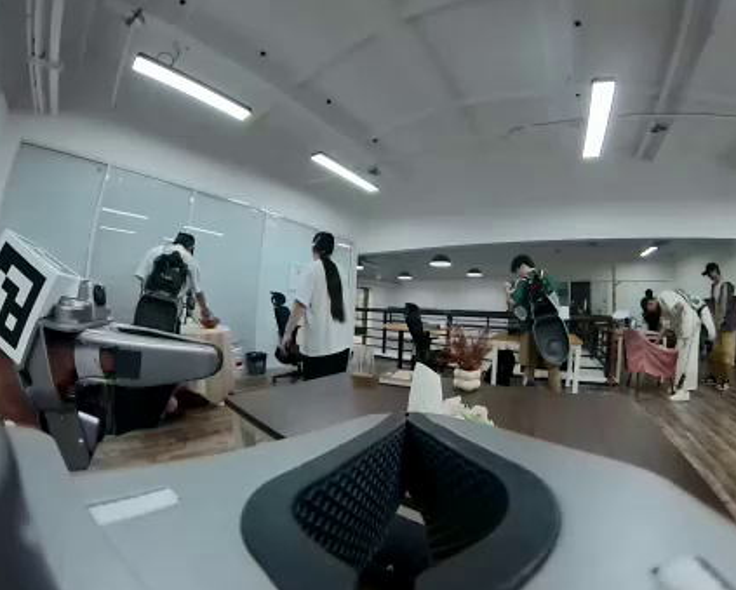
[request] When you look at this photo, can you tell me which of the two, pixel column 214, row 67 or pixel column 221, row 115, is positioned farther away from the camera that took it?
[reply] pixel column 221, row 115
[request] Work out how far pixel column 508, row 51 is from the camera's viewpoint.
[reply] 1.88 metres
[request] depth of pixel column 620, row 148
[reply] 2.48 metres
